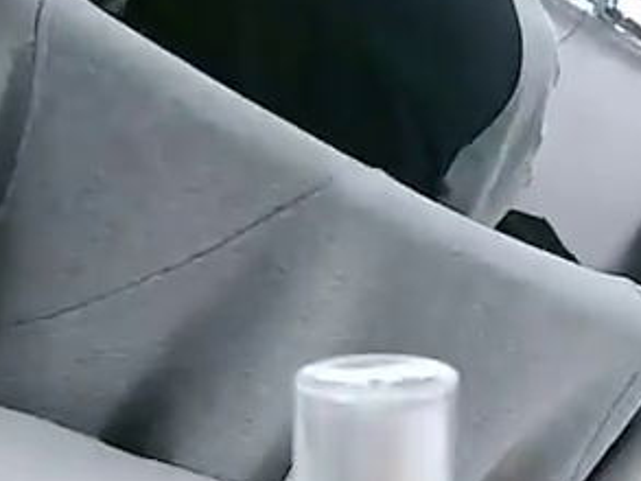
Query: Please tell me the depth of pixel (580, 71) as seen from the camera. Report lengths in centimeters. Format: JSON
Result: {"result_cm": 242.7}
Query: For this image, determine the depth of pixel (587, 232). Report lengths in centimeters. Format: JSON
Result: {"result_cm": 253.6}
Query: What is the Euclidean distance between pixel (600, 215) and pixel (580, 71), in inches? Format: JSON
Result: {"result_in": 14.5}
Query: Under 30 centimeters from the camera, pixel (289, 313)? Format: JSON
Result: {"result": false}
